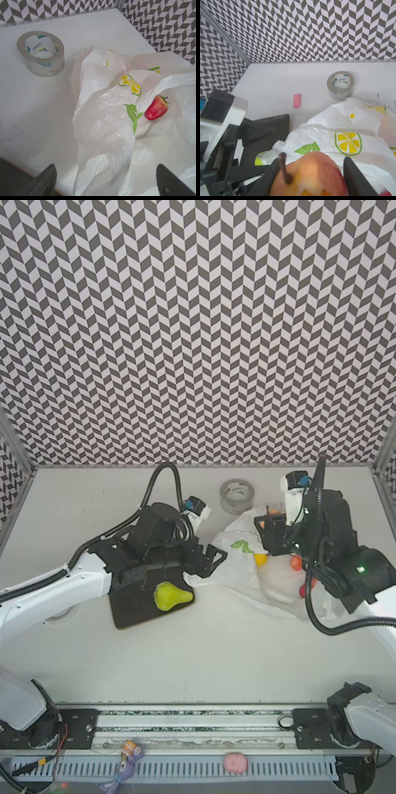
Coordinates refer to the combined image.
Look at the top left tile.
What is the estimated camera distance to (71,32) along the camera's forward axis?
42.0cm

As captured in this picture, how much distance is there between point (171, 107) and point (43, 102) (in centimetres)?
33.4

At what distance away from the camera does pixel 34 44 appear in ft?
1.037

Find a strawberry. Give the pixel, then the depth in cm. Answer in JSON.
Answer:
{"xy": [156, 109], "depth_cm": 30.0}

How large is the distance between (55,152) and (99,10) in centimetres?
59.8

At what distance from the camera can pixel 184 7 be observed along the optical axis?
1.410ft

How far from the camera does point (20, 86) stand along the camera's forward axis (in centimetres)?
28.2

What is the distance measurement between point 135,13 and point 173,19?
18.3 centimetres

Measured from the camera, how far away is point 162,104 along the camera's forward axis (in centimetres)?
29.4

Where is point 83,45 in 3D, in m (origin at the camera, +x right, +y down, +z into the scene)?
(-0.048, -0.170, 0.405)

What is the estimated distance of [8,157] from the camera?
0.211 meters

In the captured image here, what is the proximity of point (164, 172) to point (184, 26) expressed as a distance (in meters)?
0.584

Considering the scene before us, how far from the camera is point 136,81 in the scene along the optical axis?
0.204 metres

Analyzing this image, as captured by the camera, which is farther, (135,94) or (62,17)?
(62,17)

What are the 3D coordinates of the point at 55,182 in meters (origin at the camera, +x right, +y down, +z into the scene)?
(-0.035, 0.064, 0.086)

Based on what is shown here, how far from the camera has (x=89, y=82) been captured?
0.174 metres

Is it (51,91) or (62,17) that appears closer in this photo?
(51,91)

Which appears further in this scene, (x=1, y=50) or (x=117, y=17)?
(x=117, y=17)
